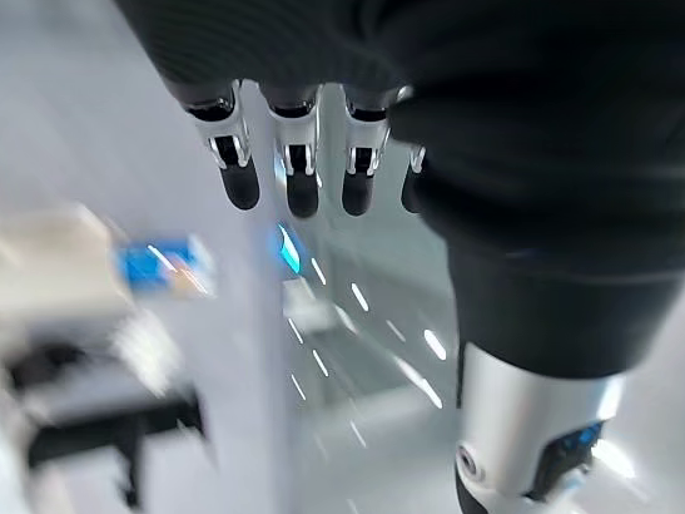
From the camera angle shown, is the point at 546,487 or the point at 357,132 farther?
the point at 357,132

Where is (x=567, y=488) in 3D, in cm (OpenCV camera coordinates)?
(6.3, 6.5, 10.3)

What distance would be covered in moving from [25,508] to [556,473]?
46.1cm

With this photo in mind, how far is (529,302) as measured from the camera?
0.062 meters

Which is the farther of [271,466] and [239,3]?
[271,466]

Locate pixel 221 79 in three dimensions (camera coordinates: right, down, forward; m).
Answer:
(-0.023, -0.033, 0.078)

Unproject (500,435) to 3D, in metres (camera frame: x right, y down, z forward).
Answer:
(0.039, 0.045, 0.093)

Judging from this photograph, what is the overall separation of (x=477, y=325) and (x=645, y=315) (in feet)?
0.085

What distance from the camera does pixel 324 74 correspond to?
0.074 m

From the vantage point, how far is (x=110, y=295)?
0.352 m

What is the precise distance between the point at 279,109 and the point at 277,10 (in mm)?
76

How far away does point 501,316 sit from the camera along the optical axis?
0.221ft

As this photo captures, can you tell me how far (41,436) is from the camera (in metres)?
0.362

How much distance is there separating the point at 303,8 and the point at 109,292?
0.360 meters

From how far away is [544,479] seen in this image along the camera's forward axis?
0.097 meters

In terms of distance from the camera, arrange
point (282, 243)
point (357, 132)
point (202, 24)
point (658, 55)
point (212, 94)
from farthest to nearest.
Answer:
1. point (282, 243)
2. point (357, 132)
3. point (212, 94)
4. point (202, 24)
5. point (658, 55)

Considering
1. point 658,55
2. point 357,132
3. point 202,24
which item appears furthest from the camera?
point 357,132

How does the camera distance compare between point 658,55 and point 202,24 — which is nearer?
point 658,55

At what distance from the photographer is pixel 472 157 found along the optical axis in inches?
2.18

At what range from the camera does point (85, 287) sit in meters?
0.341

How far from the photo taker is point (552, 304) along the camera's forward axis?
2.36 inches

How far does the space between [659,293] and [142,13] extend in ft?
0.288

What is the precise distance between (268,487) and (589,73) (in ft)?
2.062
